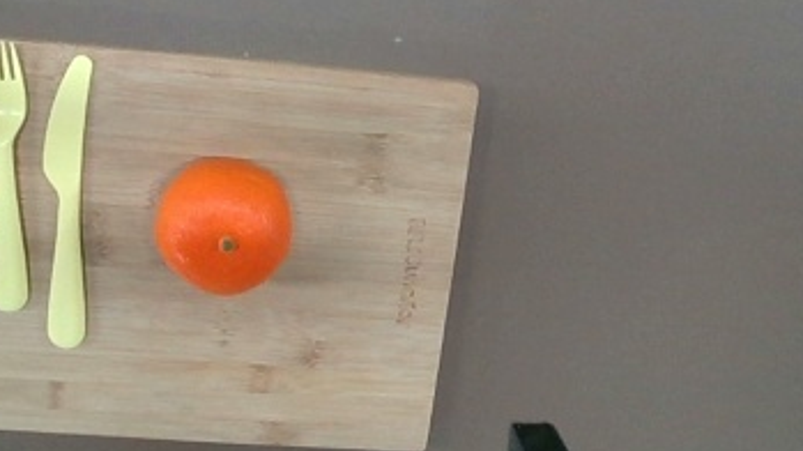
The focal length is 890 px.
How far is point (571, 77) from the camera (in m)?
0.54
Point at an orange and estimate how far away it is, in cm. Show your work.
Position in the image: (222, 224)
Edges: (155, 225), (291, 225)
Span in the image = 291 - 155 = 136 px
Physical span ≈ 7.3 cm
Depth = focal length · physical span / span in the image = 890 · 7.3 / 136 = 47.8 cm
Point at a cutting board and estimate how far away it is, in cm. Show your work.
Position in the image: (314, 360)
Edges: (163, 437), (198, 59)
Span in the image = √((198 - 163)² + (437 - 59)²) = 380 px
Physical span ≈ 23.7 cm
Depth = focal length · physical span / span in the image = 890 · 23.7 / 380 = 55.5 cm
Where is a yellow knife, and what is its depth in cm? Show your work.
Position in the image: (70, 106)
Edges: (61, 346), (69, 63)
Span in the image = √((69 - 61)² + (346 - 63)²) = 283 px
Physical span ≈ 16.9 cm
Depth = focal length · physical span / span in the image = 890 · 16.9 / 283 = 53.1 cm
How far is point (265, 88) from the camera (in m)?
0.51
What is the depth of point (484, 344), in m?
0.57
